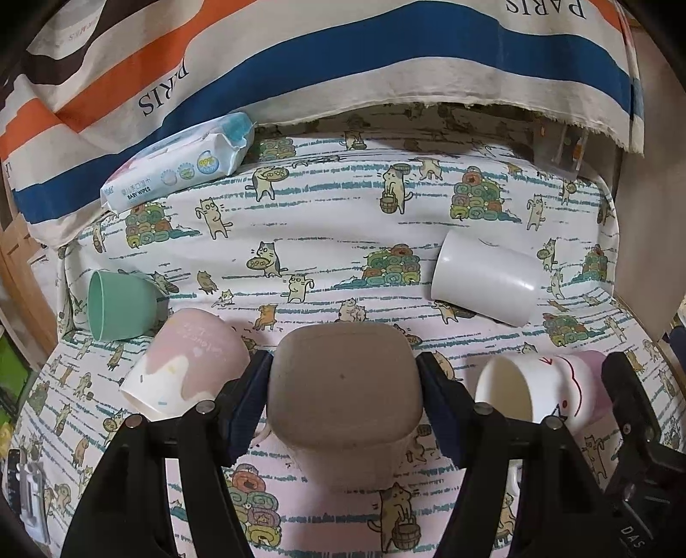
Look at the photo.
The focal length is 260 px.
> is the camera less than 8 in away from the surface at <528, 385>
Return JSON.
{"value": true}
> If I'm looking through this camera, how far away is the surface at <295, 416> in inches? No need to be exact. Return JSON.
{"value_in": 4}
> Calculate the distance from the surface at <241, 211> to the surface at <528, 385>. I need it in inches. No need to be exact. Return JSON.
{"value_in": 11}
